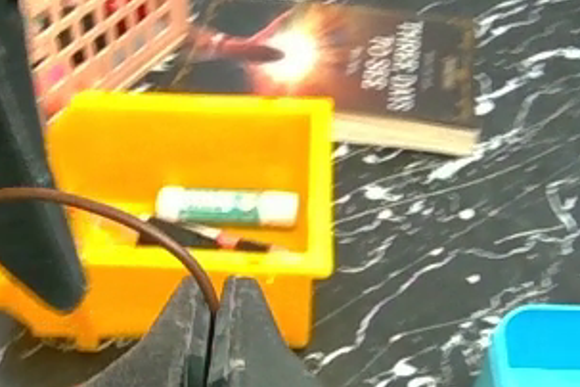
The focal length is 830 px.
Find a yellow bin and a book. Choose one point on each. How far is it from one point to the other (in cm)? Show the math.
Yellow bin: pixel (136, 140), depth ≈ 47.4 cm
Book: pixel (368, 58), depth ≈ 58.6 cm
Gap across the image ≈ 16.1 cm
Depth gap = 58.6 − 47.4 = 11.2 cm
Total distance = √(gap across the image² + depth gap²) = √(16.1² + 11.2²) = 19.6 cm
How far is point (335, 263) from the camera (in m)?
0.48
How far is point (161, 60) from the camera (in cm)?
60.4
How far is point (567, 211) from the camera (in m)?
0.50
